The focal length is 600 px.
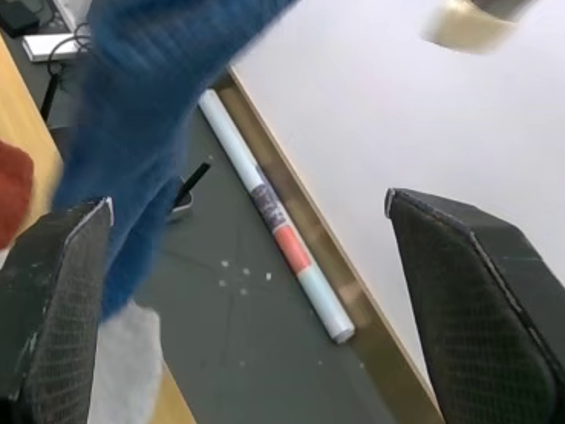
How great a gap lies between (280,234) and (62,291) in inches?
44.90

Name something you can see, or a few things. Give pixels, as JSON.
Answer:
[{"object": "hanging sock", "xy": [153, 74]}]

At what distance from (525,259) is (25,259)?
64 mm

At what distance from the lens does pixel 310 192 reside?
49.20 inches

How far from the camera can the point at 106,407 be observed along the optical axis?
0.252m

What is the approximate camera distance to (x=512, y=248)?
82mm

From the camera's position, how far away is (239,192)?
128.2 centimetres

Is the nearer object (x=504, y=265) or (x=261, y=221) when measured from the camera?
(x=504, y=265)

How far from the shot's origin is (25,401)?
61mm

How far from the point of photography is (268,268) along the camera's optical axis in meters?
1.211

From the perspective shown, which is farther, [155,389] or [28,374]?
[155,389]

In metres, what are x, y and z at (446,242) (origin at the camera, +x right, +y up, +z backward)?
(0.023, -0.004, -0.090)

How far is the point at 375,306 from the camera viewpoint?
45.42 inches

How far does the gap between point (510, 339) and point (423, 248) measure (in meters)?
0.029

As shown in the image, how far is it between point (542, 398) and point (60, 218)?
67 millimetres

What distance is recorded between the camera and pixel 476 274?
80mm

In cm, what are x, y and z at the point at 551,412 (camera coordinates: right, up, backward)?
(2.7, -2.0, -6.7)

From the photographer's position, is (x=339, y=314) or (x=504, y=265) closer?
(x=504, y=265)
